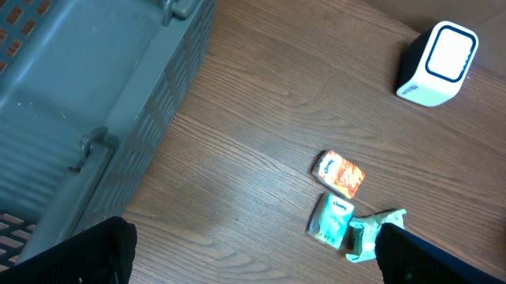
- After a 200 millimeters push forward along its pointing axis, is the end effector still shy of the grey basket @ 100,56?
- Yes
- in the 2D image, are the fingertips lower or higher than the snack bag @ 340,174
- Lower
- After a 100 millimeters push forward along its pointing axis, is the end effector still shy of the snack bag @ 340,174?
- Yes
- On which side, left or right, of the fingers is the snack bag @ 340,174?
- Right
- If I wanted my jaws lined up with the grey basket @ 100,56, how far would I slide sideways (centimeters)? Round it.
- Left: 24 centimeters
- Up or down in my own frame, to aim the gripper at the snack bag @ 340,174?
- Down
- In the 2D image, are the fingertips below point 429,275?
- No
